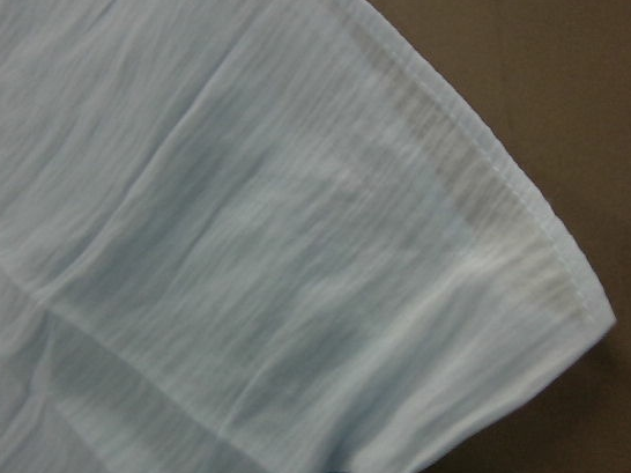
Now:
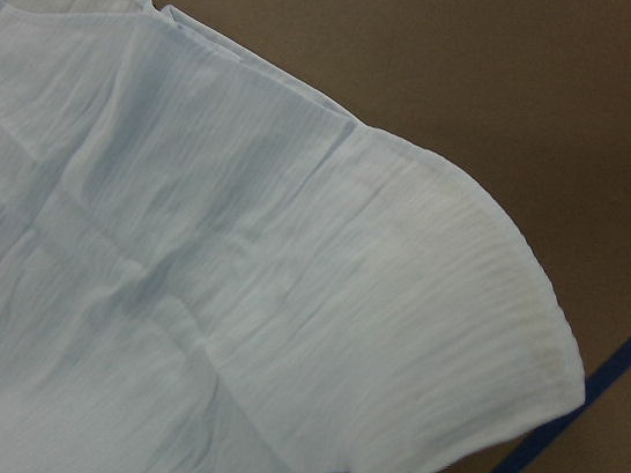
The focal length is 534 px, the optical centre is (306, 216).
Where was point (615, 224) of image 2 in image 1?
out of view
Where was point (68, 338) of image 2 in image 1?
out of view
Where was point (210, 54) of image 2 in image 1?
out of view
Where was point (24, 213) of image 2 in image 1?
out of view
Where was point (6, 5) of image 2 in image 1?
out of view
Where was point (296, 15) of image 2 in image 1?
out of view
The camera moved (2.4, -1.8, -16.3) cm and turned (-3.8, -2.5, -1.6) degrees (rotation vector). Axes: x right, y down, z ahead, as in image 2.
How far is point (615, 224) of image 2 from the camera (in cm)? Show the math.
Same point in image 1: out of view, so can't triangulate
Depth by eye ≈ 28.8 cm
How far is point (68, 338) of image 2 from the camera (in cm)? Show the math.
Same point in image 1: out of view, so can't triangulate
Depth by eye ≈ 33.6 cm
